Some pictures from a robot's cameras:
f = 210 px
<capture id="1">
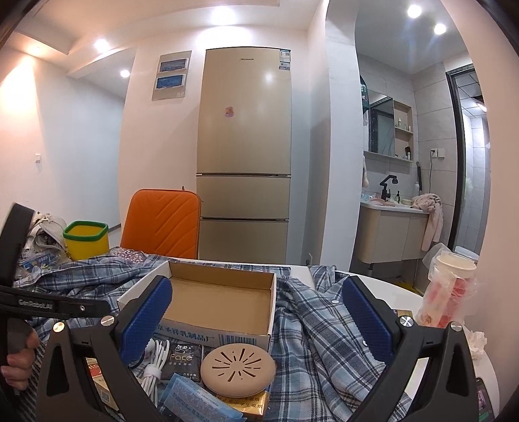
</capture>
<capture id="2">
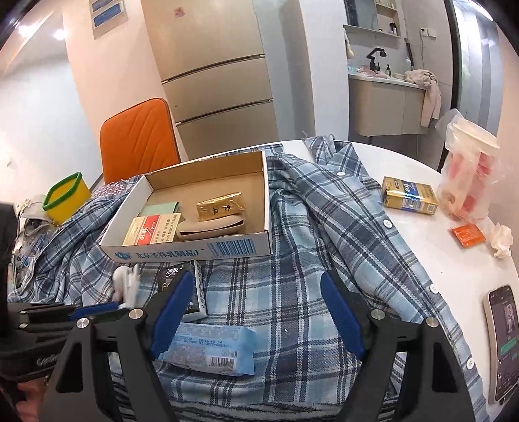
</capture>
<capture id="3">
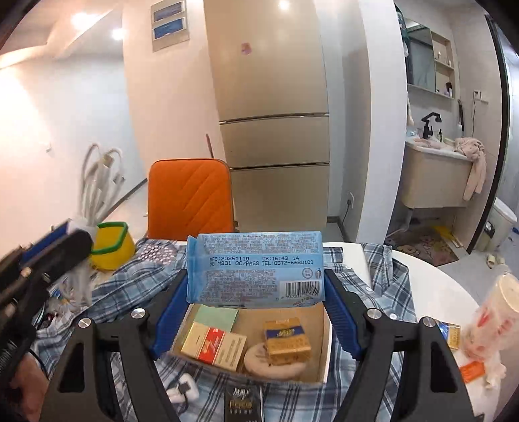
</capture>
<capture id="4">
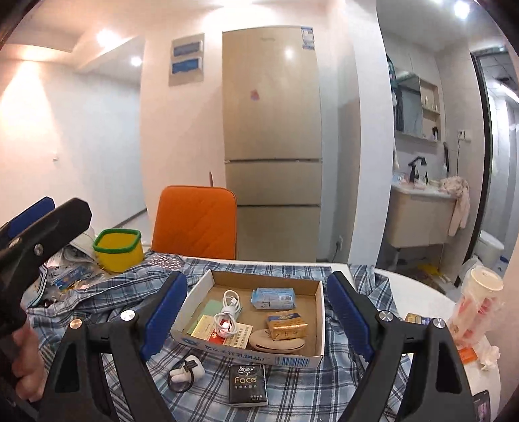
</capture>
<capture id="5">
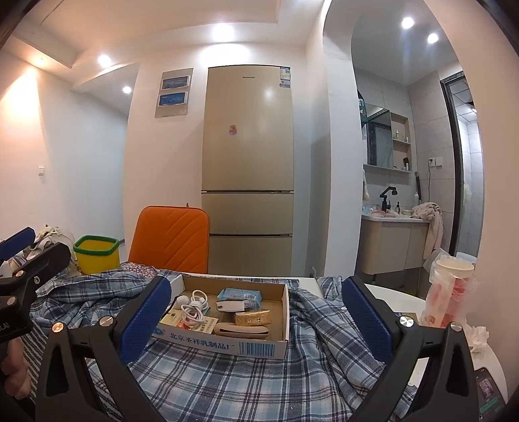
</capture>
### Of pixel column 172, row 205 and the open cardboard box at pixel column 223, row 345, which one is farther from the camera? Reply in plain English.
It would be pixel column 172, row 205.

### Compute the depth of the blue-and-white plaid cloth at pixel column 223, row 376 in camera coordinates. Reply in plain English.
19.9 cm, roughly.

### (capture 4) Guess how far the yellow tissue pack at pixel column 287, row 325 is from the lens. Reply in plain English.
The camera is 26.0 cm from the yellow tissue pack at pixel column 287, row 325.

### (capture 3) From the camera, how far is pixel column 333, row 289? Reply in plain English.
The camera is 9.1 cm from pixel column 333, row 289.

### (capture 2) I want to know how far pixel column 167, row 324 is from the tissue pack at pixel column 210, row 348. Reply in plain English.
Looks like 8.2 cm.

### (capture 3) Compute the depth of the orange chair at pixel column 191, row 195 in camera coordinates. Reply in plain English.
56.0 cm, roughly.

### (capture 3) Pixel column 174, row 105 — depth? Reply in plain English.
I'd estimate 130.9 cm.

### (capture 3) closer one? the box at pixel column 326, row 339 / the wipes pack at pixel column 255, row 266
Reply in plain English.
It looks like the wipes pack is nearer.

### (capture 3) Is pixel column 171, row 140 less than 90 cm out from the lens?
no

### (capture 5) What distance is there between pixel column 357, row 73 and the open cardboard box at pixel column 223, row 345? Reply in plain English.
They're about 232.3 cm apart.

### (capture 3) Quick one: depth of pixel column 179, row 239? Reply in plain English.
The camera is 63.8 cm from pixel column 179, row 239.

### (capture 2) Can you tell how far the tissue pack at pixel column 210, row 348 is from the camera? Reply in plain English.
I'd estimate 13.0 cm.

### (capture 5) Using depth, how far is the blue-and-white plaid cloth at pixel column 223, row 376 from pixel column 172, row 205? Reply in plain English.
The distance is about 159.1 cm.

